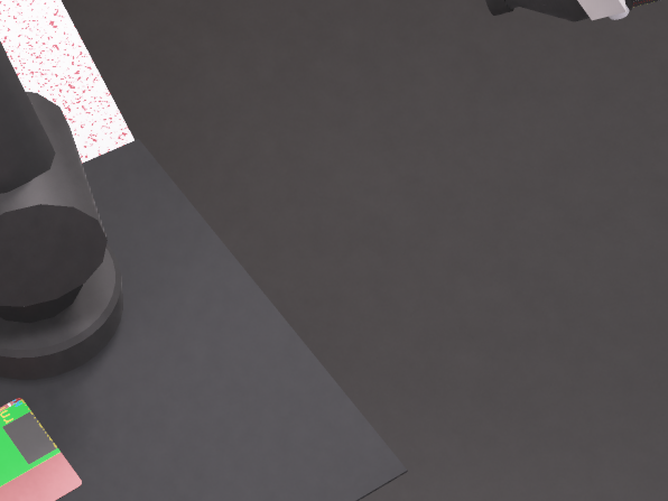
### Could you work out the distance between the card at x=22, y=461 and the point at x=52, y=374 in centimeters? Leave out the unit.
6.9

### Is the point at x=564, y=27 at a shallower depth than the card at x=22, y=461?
no

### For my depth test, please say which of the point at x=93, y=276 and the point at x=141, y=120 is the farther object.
point at x=141, y=120

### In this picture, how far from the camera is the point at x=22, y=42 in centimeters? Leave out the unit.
118.7

